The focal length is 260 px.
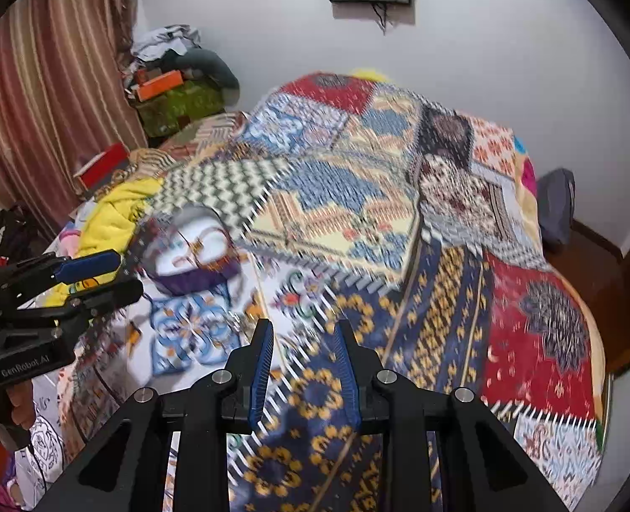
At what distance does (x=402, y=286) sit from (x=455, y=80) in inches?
51.04

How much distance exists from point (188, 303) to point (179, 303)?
0.01m

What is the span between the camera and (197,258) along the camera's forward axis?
0.760 ft

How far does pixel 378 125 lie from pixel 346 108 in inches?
3.94

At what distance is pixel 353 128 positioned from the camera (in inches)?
21.52

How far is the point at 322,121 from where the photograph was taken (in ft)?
1.85

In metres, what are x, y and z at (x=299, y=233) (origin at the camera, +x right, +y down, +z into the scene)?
(-0.016, -0.022, 0.254)

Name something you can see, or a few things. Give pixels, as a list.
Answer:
- dark cushion [556, 205]
- striped curtain [48, 92]

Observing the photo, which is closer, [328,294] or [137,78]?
[328,294]

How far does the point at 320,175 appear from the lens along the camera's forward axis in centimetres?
31.2

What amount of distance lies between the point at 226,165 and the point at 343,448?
0.37 meters

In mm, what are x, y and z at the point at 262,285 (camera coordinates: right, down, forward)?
(-49, 28, 241)

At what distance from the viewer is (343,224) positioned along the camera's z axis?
0.839 ft

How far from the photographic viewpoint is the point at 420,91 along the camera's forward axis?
1.05m

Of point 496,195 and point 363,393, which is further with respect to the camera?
point 496,195

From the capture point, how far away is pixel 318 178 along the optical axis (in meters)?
0.30

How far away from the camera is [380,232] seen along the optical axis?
255mm

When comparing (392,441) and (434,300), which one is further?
(434,300)
